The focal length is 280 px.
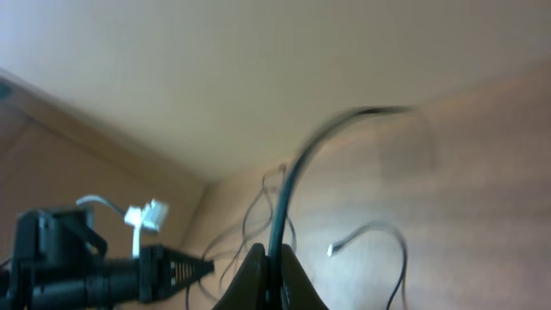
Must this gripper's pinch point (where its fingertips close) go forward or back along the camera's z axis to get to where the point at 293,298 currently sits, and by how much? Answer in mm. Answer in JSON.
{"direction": "back", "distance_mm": 36}

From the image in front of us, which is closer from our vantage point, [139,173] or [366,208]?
[366,208]

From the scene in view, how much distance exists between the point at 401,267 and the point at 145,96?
0.72 metres

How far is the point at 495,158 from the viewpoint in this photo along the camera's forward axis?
1.251 feet

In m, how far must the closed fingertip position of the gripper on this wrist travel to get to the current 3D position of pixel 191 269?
0.33

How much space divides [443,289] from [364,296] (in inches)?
4.45

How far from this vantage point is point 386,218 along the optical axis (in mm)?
460

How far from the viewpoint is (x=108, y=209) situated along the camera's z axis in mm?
942

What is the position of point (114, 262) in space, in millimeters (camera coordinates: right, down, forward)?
(-194, 133, 341)

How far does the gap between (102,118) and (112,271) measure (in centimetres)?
76.5

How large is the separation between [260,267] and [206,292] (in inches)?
30.32

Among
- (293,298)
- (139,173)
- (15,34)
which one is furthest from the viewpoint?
(139,173)

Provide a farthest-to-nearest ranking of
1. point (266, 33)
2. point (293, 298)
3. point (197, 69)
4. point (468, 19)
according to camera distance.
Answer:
point (197, 69) > point (266, 33) > point (468, 19) > point (293, 298)

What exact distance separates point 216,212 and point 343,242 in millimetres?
567

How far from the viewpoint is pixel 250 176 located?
91.4cm

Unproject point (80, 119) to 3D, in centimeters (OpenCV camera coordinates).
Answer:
(-66.3, -12.1, 95.5)

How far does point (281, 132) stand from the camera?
28.43 inches

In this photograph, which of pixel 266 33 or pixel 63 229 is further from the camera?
pixel 266 33

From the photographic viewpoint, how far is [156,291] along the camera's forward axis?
13.31 inches

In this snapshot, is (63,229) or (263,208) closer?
(63,229)

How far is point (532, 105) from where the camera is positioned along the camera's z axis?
0.38m

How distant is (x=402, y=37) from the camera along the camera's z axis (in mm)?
425

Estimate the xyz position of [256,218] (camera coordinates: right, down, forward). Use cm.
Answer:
(-4.2, 17.2, 75.1)

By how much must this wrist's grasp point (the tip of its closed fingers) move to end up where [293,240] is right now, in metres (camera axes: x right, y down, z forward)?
(0.044, 0.150, 0.503)

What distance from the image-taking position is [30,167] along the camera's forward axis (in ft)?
2.78

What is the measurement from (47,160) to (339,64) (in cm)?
93.4

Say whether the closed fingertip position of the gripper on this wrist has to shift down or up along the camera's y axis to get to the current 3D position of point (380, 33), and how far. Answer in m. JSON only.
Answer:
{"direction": "up", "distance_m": 0.221}
